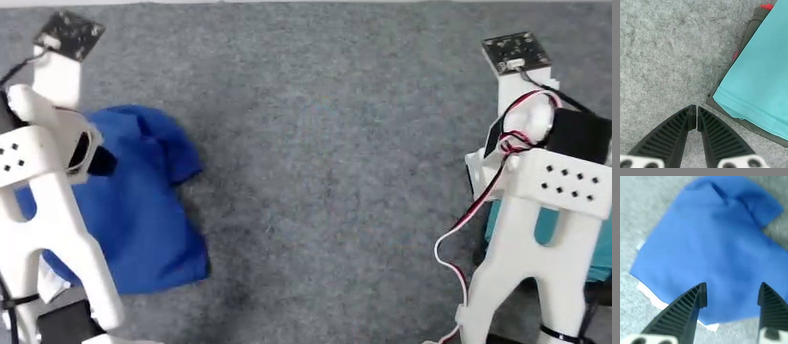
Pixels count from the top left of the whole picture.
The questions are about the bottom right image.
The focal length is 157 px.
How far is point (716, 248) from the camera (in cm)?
23.7
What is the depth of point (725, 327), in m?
0.276
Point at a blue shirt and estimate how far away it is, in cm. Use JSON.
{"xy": [720, 246], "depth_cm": 23.5}
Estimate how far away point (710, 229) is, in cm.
23.5
